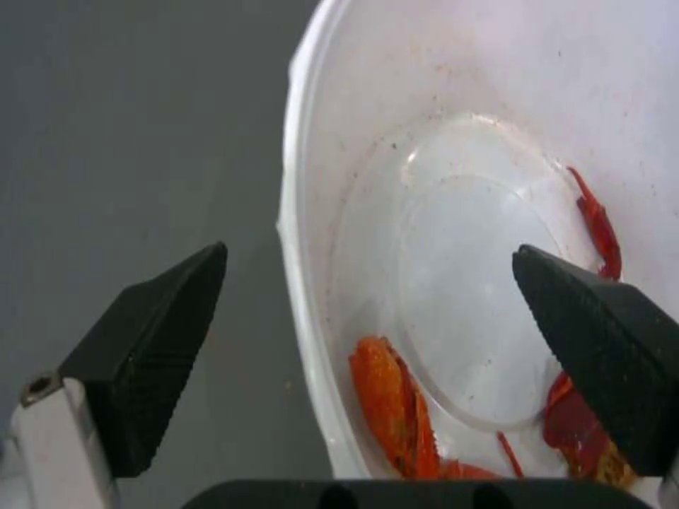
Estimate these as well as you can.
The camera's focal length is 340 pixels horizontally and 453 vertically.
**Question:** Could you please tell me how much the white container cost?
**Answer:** I can't tell from the photo.

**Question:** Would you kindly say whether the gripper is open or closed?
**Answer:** The gripper is open, with its two dark fingers well apart.

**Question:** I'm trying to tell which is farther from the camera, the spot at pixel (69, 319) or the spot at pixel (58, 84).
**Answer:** spot at pixel (58, 84)

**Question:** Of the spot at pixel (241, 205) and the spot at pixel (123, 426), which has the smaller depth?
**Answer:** spot at pixel (123, 426)

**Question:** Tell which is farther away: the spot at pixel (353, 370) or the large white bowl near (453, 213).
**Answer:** large white bowl near (453, 213)

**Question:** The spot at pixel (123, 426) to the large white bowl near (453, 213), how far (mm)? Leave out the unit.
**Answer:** 182

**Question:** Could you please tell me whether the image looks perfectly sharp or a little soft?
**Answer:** A little soft

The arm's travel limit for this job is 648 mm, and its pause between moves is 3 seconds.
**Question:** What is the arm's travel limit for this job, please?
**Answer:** 648 mm

